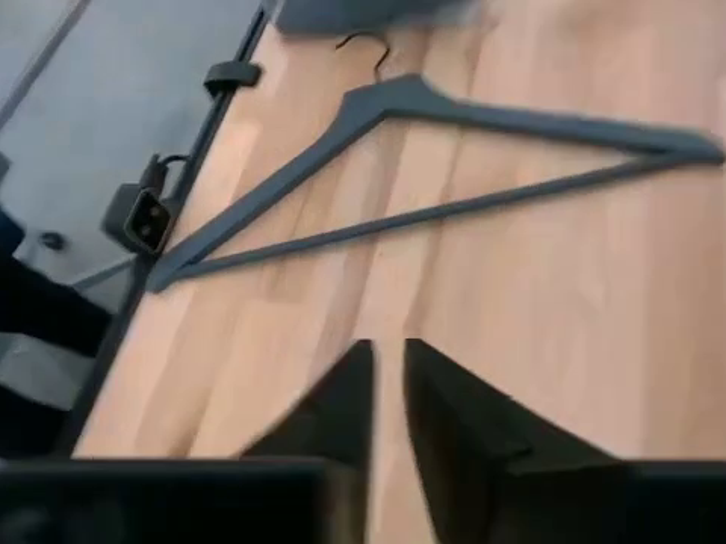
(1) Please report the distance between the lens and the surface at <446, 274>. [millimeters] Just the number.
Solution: 369
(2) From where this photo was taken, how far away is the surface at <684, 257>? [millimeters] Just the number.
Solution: 346
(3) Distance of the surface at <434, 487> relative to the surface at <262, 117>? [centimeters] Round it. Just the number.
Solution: 45
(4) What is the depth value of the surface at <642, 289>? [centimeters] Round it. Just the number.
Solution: 34
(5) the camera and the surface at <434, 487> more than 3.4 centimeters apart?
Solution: yes
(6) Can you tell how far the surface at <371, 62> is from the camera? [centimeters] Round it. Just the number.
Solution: 48
